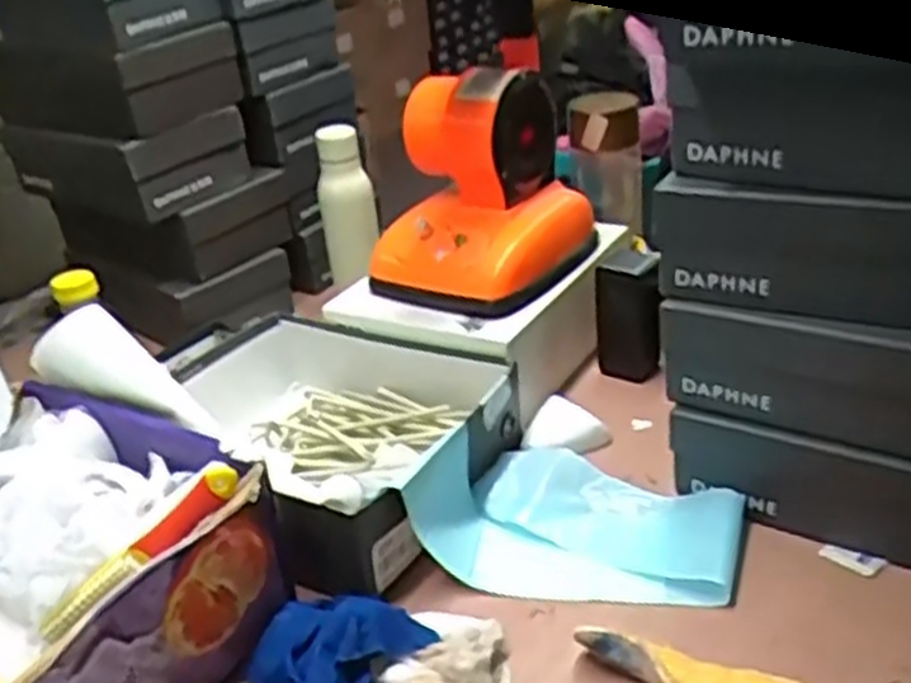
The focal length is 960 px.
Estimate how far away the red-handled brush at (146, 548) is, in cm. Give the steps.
Edge pixels: (40, 636), (233, 469)
Physical span across the line of sight ≈ 17.3 cm
Apparent span = √((233 − 40)² + (636 − 469)²) = 255 px
Distance = focal length × physical span / apparent span = 960 × 17.3 / 255 = 65.1 cm
